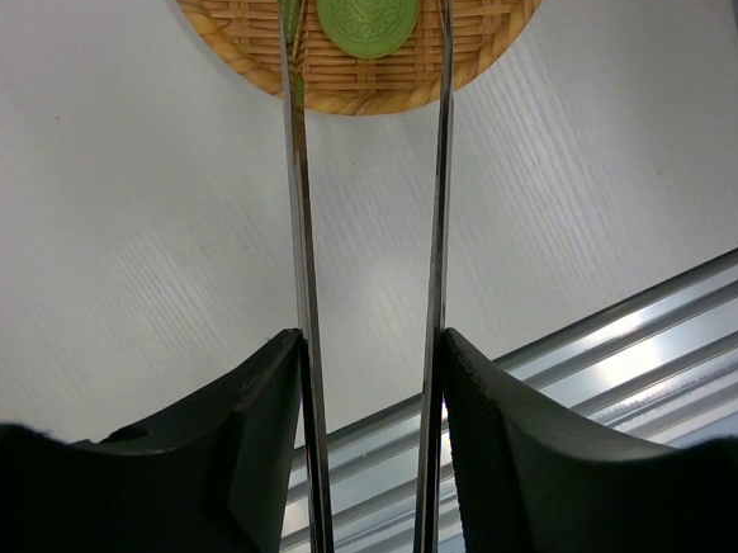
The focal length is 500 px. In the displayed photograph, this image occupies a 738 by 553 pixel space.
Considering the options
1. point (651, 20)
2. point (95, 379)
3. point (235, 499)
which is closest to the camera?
point (235, 499)

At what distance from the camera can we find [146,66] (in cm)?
23.6

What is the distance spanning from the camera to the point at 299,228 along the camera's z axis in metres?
0.259

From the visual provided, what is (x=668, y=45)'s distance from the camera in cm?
24.3

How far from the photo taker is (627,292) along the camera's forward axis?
27.6 centimetres

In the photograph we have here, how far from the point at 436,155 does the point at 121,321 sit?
191 millimetres

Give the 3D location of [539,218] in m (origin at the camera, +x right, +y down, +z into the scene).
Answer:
(0.091, -0.031, 0.263)

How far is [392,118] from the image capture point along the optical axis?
0.247 m

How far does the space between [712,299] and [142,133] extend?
1.050 feet

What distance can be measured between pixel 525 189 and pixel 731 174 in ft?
0.363

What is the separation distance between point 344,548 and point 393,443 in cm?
8.2

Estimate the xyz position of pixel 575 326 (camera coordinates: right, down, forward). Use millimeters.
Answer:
(117, 28, 281)

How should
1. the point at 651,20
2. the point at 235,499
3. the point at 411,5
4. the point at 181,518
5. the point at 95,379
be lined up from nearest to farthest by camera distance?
the point at 181,518, the point at 235,499, the point at 411,5, the point at 651,20, the point at 95,379

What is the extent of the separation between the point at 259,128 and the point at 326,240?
65 mm

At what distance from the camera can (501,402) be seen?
0.089m

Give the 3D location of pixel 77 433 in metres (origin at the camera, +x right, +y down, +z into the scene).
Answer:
(-0.170, 0.091, 0.285)

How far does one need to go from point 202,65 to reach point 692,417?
0.339 metres

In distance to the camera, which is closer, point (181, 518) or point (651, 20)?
point (181, 518)

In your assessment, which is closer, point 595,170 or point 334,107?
point 334,107

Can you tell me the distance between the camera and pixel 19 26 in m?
0.229

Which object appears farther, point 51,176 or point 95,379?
point 95,379

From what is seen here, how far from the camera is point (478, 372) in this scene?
10.8 centimetres

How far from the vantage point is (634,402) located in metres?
0.294
